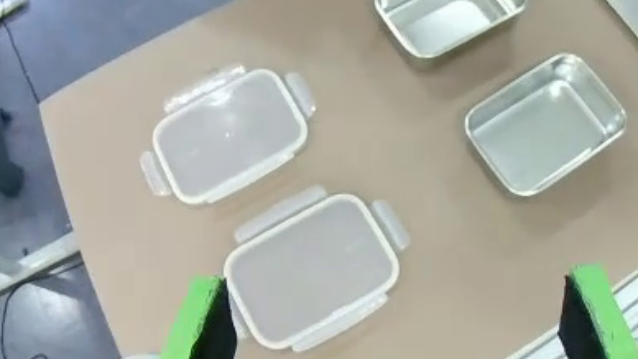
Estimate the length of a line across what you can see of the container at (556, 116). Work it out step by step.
Real size ≈ 13.5 cm
Edge pixels: (515, 79), (575, 167)
Size in pixels = sqrt((575 - 515)^2 + (167 - 79)^2) = 107 px
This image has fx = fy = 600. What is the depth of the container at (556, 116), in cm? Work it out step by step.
Depth = focal length * real size / size in pixels = 600 * 13.5 / 107 = 75.7 cm
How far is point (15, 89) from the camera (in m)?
1.788
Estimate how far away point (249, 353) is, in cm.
63.2
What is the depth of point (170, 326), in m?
0.643
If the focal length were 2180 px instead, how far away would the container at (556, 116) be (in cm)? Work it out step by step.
Depth = focal length * real size / size in pixels = 2180 * 13.5 / 107 = 275.0 cm
